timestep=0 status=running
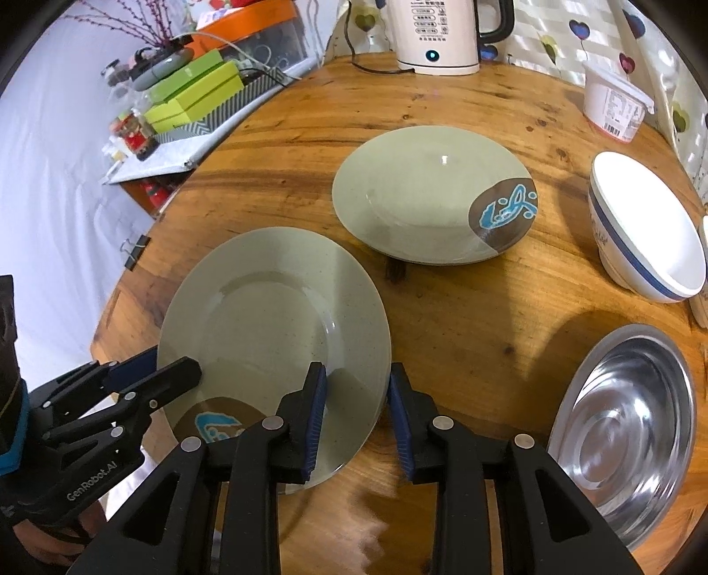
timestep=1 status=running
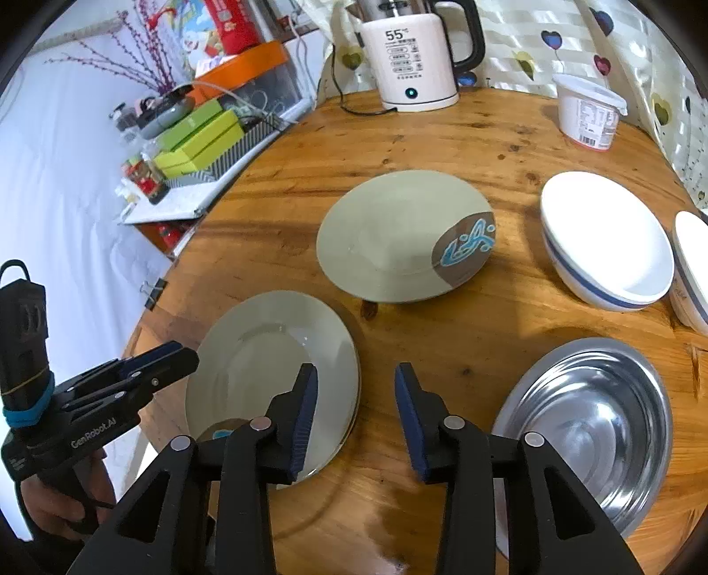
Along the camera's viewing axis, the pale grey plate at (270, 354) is 203 mm out.
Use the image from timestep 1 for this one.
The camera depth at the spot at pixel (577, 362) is 105 mm.
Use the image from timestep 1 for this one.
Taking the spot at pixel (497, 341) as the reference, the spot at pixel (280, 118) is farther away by 372 mm.
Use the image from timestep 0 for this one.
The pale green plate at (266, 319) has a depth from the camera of 147 mm.
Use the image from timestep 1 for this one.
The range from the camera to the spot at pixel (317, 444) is 147 mm.
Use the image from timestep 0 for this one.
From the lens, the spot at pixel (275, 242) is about 151 mm away.
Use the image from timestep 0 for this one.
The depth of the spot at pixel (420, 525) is 103 mm.
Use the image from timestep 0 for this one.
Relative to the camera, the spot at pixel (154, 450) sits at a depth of 152 mm.
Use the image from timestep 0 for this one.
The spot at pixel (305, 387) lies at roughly 98 mm from the camera.
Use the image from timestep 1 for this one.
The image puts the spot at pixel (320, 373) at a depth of 177 mm.
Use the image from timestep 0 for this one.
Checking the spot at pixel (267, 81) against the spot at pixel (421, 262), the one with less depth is the spot at pixel (421, 262).
